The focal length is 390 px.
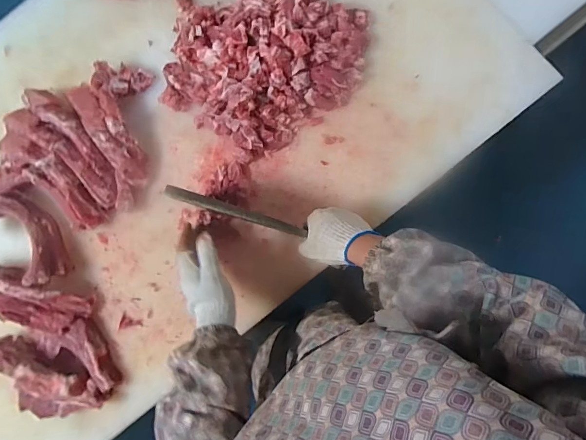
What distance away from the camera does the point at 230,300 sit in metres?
0.591

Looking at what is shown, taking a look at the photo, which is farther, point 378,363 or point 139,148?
point 139,148

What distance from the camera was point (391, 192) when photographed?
2.307 ft

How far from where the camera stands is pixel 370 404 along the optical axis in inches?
12.05

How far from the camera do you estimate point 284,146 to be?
28.53 inches

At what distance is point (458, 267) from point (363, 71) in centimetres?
41.9

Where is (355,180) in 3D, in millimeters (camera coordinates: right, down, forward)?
(114, -72, 709)

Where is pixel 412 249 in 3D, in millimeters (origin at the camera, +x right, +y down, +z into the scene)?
(147, 36, 477)

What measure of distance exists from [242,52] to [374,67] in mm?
241

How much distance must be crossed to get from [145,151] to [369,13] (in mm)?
493

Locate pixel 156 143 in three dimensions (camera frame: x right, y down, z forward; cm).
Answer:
(-26.2, -14.7, 75.2)

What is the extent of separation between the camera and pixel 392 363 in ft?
1.069

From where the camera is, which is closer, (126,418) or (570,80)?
(126,418)

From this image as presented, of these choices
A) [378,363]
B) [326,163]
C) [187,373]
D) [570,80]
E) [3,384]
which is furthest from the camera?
[570,80]

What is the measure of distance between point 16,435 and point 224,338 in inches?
22.63

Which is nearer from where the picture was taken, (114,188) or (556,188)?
(114,188)

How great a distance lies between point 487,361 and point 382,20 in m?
0.616

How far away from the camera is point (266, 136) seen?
0.705 metres

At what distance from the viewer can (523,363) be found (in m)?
0.315

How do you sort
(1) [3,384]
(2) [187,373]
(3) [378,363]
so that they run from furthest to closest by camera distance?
1. (1) [3,384]
2. (2) [187,373]
3. (3) [378,363]

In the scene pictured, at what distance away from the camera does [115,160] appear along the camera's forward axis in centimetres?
70.2

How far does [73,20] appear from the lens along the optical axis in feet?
2.724

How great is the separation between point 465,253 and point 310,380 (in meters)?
0.252
